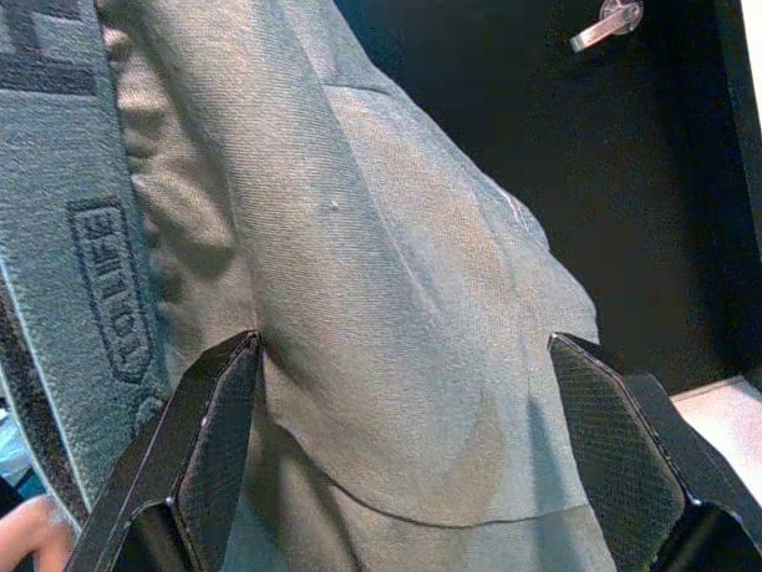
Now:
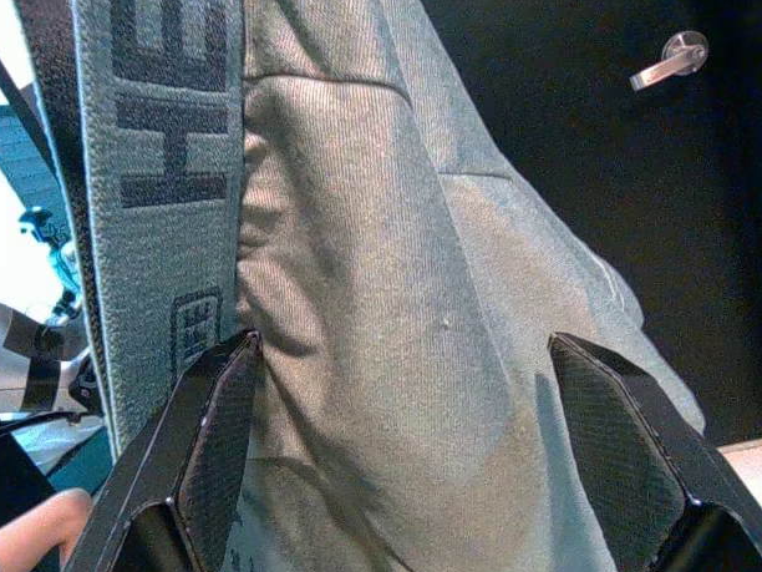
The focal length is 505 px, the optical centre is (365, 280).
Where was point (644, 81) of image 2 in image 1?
[584, 42]
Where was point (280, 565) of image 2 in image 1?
hidden
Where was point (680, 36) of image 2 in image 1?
out of view
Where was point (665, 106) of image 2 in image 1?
[604, 65]
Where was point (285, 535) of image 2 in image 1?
hidden
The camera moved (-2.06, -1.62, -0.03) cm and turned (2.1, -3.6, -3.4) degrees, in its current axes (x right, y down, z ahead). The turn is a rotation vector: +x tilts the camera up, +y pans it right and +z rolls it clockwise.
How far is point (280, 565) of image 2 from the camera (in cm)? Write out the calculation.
Same point in image 1: hidden, so can't triangulate
Depth by eye ≈ 11.5 cm
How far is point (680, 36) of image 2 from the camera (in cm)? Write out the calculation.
Same point in image 1: out of view, so can't triangulate
Depth by eye ≈ 76.7 cm
